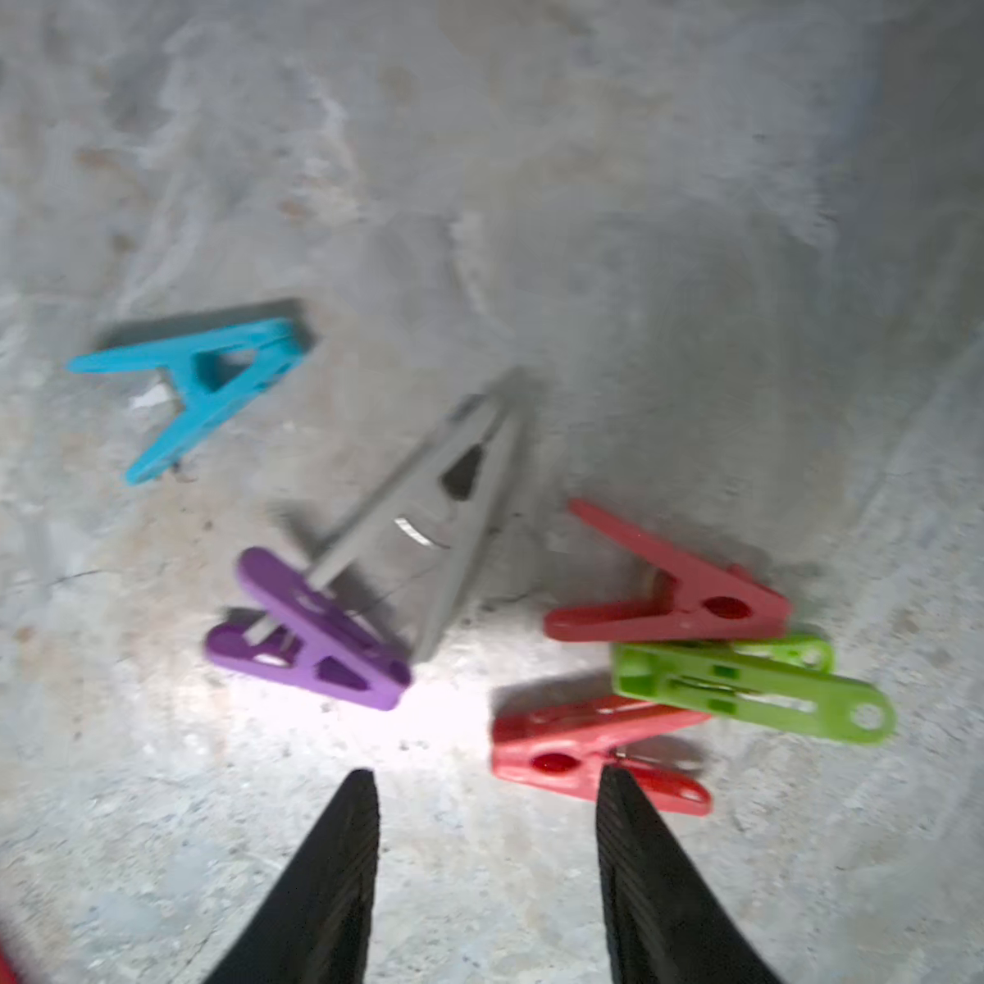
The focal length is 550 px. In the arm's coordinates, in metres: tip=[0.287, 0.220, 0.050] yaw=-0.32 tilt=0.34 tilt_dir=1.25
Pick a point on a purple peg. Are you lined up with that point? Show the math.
Purple peg: at (318, 653)
Where the gripper would land: (473, 677)
Offset right in the image ≈ -0.036 m
Offset up in the image ≈ 0.010 m
Image right, in the arm's axes = (cos(yaw), sin(yaw)) = (cos(-0.32), sin(-0.32)) = (0.949, -0.315)
Image up, in the arm's axes = (-sin(yaw), cos(yaw)) = (0.315, 0.949)
Move = offset right × image right + offset up × image up = -0.036 × (0.949, -0.315) + 0.010 × (0.315, 0.949) = (-0.031, 0.021) m
New position = tip + move = (0.287, 0.220) + (-0.031, 0.021) = (0.256, 0.241) m
Distance to move = √((-0.031)² + 0.021²) = 0.037 m
Lined up (within 0.02 m)? 0.037 ≥ 0.02, so no
